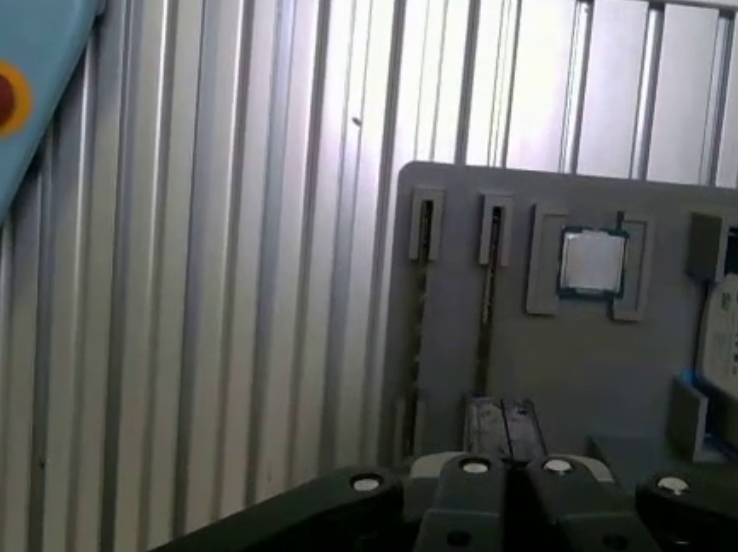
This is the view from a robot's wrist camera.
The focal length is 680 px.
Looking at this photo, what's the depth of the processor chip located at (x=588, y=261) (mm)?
355
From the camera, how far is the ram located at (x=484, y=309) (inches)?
14.2
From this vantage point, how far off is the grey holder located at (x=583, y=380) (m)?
0.373
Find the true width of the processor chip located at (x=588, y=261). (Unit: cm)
3.3
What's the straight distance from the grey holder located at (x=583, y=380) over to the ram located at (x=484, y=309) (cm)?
7.0
